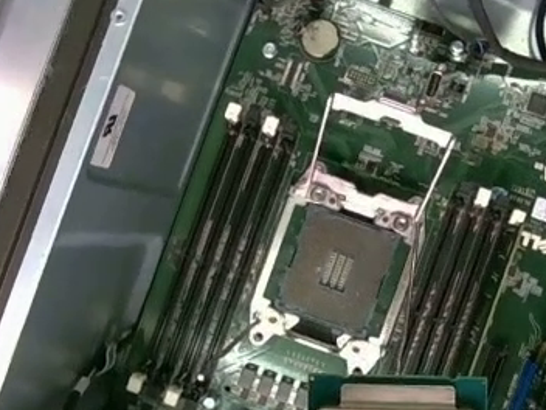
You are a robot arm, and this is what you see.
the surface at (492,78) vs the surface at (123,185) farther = surface at (492,78)
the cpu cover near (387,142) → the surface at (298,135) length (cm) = 4.7
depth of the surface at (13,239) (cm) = 18.9
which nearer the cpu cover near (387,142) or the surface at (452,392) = surface at (452,392)
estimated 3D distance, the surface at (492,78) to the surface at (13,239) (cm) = 24.7
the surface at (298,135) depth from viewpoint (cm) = 33.1
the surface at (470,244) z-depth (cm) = 31.4
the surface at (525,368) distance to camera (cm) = 31.0
